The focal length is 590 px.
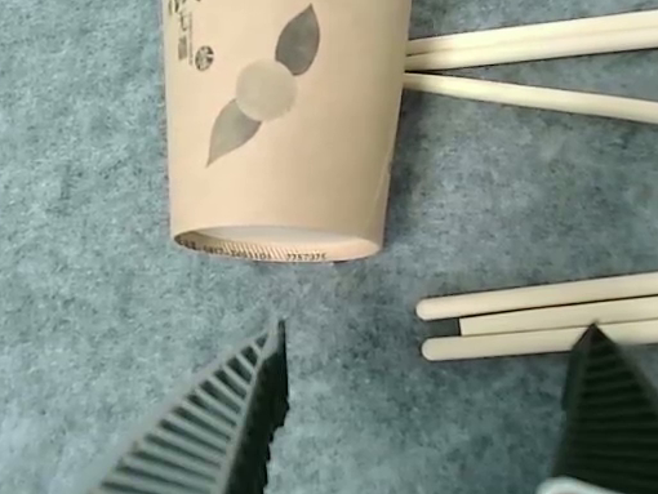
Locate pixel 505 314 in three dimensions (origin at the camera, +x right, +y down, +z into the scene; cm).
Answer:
(4.2, 1.6, 13.9)

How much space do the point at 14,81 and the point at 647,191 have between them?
0.19 meters

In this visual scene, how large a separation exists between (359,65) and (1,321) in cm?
12.4

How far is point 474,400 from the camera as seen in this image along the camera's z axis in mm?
139

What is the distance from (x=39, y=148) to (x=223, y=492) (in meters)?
0.14

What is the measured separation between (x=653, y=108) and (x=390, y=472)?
107mm

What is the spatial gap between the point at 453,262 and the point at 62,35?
0.474 ft

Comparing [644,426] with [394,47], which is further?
[394,47]

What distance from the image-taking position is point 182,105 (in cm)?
12.5

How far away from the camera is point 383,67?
0.13m

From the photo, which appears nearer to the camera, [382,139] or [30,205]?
[382,139]

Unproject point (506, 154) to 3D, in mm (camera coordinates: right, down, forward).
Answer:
(46, -24, 149)

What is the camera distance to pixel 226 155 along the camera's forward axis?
118 millimetres

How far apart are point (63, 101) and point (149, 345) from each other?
83 millimetres

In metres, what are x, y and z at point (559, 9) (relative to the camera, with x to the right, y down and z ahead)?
(0.062, -0.064, 0.157)

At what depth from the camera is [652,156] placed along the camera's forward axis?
142 millimetres

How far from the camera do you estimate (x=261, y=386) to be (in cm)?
10.4

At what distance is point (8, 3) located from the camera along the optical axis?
19.7 cm

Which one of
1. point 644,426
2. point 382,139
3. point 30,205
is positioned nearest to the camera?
point 644,426

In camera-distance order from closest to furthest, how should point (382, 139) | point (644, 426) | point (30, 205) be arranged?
point (644, 426), point (382, 139), point (30, 205)

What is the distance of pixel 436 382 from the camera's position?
141mm

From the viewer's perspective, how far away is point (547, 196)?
145mm

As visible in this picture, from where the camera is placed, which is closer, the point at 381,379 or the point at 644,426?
the point at 644,426
